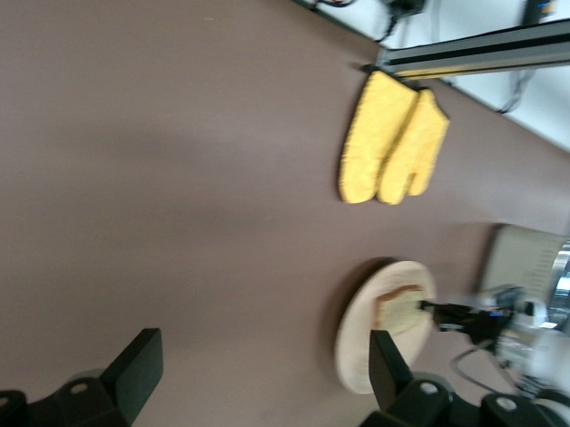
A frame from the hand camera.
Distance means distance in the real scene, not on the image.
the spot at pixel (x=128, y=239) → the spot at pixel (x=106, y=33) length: 23.4 centimeters
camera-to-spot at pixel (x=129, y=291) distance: 45.1 centimeters
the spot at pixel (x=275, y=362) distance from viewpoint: 62.9 centimeters
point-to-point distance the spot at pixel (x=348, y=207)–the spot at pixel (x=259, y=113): 24.8 centimeters
